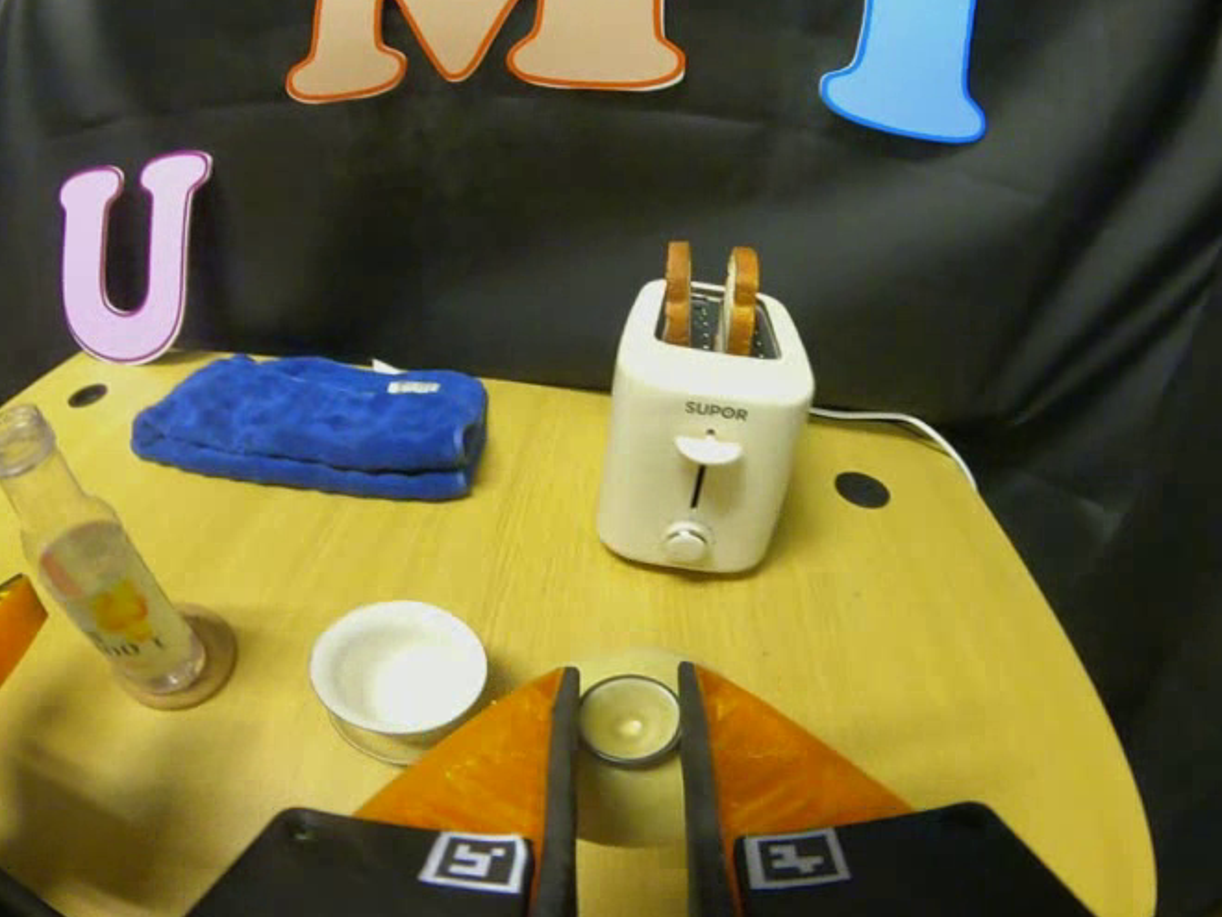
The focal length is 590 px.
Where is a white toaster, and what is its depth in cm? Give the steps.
Position in the image: (708, 406)
Edge pixels: (611, 412), (797, 443)
Apparent size = √((797 - 611)² + (443 - 412)²) = 189 px
Physical size ≈ 11.5 cm
Distance = focal length · physical size / apparent size = 590 · 11.5 / 189 = 35.9 cm
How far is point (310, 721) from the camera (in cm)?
26.4
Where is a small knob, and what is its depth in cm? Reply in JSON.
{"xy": [682, 541], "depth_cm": 37.6}
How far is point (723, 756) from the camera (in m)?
0.100
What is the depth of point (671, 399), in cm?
34.0
